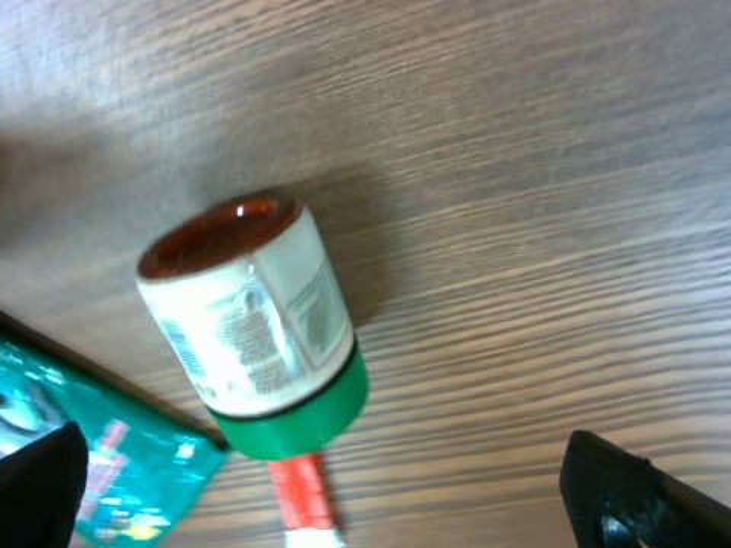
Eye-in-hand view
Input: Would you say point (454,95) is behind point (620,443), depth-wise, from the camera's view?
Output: No.
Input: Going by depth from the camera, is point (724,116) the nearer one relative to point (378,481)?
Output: Yes.
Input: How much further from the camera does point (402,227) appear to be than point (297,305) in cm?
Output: 4.8cm.
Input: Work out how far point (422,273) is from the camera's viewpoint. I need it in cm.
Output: 21.7cm.
